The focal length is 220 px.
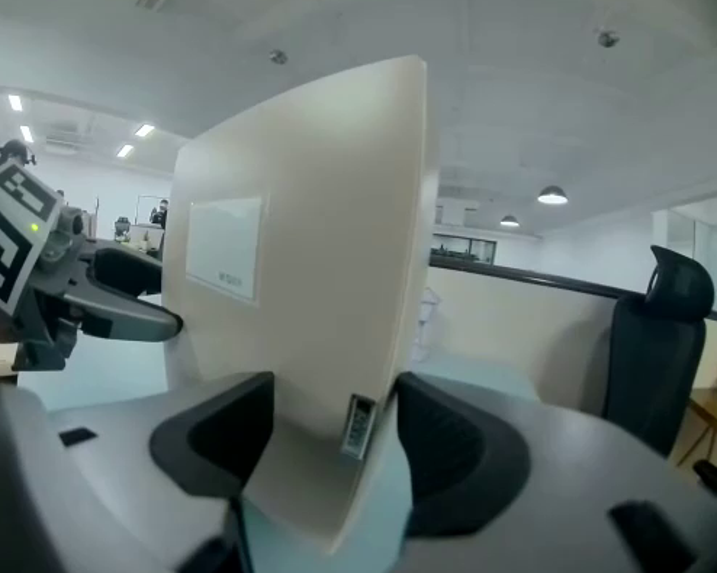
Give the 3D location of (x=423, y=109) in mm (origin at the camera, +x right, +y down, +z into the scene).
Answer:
(24, -61, 62)

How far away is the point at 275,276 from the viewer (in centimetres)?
9.3

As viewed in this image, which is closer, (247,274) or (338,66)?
(247,274)

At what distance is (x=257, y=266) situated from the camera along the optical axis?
96 mm

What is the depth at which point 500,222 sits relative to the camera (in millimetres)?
5596

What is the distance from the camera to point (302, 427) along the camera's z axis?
9.4 centimetres

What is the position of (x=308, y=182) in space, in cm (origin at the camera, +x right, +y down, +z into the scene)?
(-2.0, -4.3, 8.3)

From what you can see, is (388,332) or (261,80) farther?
(261,80)

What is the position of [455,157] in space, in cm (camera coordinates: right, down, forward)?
(217.2, -275.7, 414.6)

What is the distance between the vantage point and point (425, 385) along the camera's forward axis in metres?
0.080

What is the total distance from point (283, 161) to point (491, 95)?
154.66 inches

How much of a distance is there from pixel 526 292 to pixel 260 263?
66.8cm

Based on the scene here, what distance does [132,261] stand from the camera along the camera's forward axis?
0.151 meters

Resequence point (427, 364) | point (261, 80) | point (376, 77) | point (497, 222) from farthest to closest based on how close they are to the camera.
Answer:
1. point (497, 222)
2. point (261, 80)
3. point (427, 364)
4. point (376, 77)

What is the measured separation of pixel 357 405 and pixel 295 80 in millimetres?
3935

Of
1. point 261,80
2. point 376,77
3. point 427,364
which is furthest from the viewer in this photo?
point 261,80

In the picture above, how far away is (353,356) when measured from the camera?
8.1 cm

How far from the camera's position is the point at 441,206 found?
594.0cm

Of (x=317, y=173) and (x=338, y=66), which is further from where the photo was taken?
(x=338, y=66)

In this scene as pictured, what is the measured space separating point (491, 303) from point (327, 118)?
636 millimetres

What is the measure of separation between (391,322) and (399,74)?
94 millimetres

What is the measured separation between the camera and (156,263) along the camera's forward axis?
173 millimetres

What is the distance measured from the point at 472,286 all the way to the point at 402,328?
59.1 centimetres
